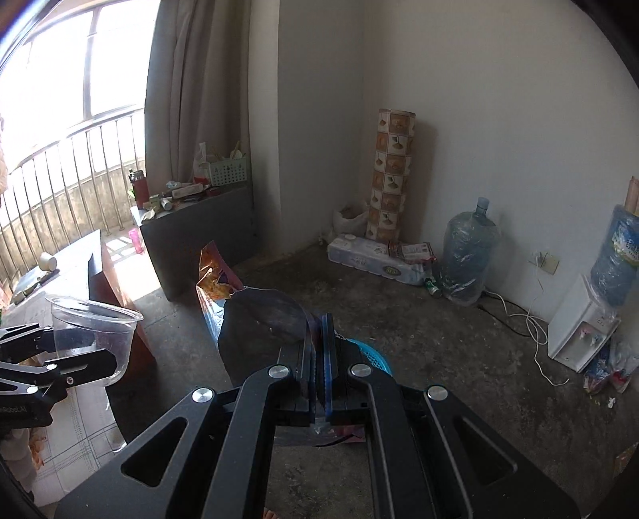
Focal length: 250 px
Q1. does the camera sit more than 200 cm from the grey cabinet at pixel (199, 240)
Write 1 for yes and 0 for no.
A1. 0

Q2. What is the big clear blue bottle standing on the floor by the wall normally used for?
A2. Holding drinking water

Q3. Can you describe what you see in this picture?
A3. Black gripper jaws hold an open, shiny bag in a room with a dark floor, a patterned roll standing in the corner, large water bottles by the wall and a bright window with a railing on the left.

